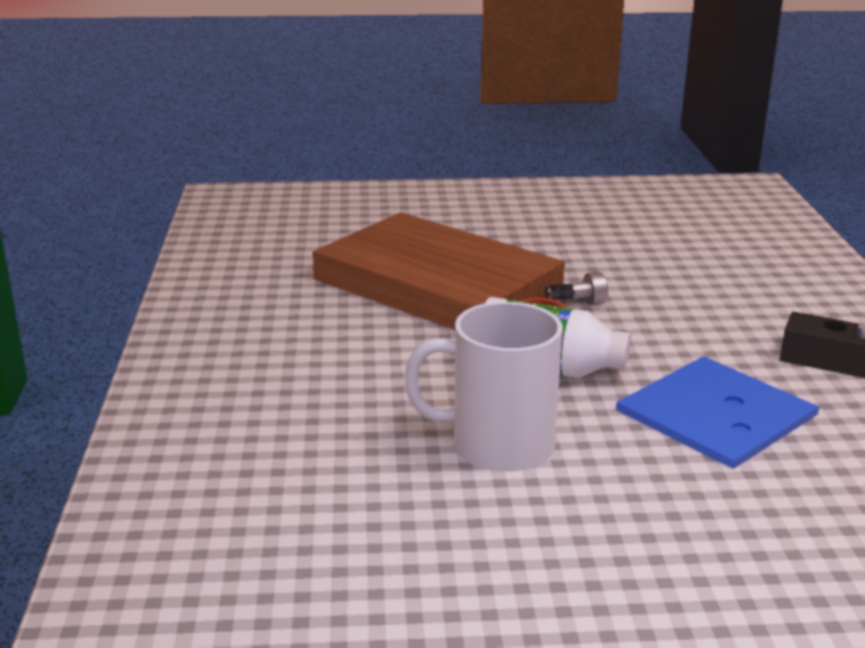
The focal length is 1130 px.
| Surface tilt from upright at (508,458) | 0 degrees |
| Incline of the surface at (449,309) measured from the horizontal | 90 degrees |
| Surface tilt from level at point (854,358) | 90 degrees |
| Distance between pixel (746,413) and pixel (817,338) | 118 mm |
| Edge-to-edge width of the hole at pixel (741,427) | 14 mm |
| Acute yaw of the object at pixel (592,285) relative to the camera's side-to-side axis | 15 degrees |
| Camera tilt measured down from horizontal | 27 degrees |
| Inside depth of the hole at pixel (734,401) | 4 mm |
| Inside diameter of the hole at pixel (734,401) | 15 mm |
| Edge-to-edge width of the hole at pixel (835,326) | 20 mm |
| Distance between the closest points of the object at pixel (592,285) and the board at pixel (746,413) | 123 mm |
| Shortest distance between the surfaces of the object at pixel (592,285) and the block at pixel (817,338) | 162 mm |
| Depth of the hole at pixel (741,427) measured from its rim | 3 mm |
